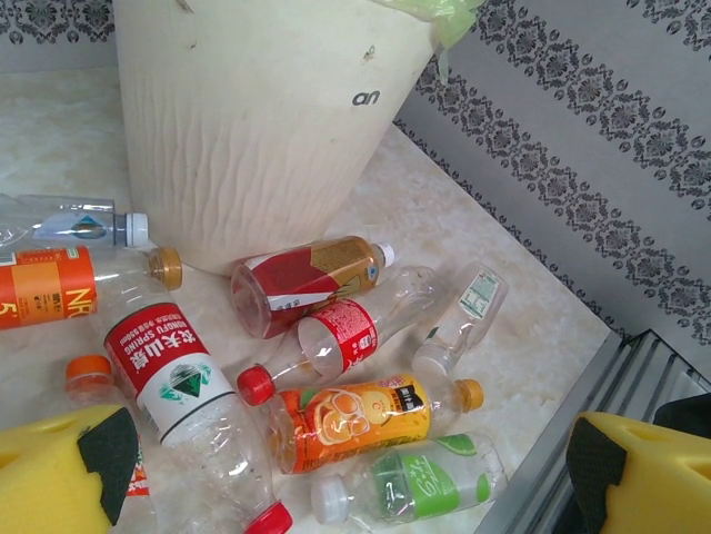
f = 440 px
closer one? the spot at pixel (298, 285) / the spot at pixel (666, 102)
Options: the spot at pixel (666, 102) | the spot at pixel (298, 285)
the spot at pixel (298, 285)
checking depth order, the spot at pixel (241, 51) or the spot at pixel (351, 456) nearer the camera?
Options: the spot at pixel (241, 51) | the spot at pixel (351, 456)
the spot at pixel (241, 51)
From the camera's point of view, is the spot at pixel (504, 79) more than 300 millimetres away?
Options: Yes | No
Yes
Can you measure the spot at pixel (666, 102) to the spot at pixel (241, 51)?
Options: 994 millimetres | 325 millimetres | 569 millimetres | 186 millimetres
569 millimetres
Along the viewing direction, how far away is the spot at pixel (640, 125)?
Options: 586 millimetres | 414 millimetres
586 millimetres
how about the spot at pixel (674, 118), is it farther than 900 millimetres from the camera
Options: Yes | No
No
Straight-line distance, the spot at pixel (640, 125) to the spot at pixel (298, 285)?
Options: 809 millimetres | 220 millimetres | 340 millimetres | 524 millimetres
524 millimetres
